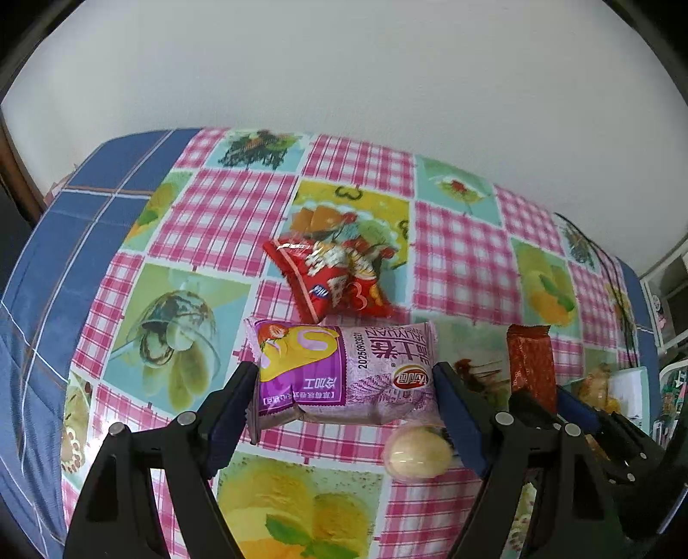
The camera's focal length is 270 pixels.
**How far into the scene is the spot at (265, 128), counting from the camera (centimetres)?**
28.8

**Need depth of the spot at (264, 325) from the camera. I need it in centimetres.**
10.4

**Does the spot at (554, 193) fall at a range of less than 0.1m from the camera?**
no

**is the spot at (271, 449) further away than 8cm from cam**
yes

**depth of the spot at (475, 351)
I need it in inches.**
7.9

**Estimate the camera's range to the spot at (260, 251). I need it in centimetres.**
21.3

